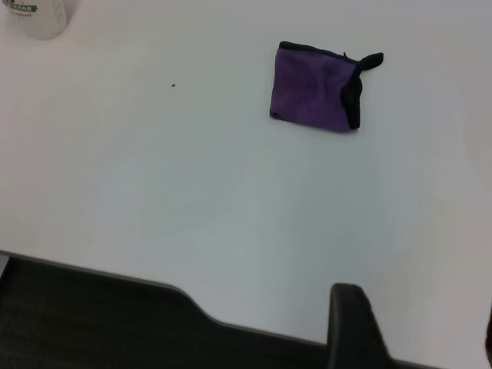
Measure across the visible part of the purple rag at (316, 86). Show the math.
Real size ~ 10.3 cm
Opposite edges: (274, 82), (360, 92)
Apparent size = sqrt((360 - 274)**2 + (92 - 82)**2) = 87 px
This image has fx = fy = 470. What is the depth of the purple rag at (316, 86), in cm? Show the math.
Distance from the camera = focal length * real size / apparent size = 470 * 10.3 / 87 = 55.6 cm
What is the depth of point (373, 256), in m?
0.471
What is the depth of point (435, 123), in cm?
54.1
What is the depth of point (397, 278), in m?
0.461
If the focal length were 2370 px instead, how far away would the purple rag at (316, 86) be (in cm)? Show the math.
Distance from the camera = focal length * real size / apparent size = 2370 * 10.3 / 87 = 280.6 cm
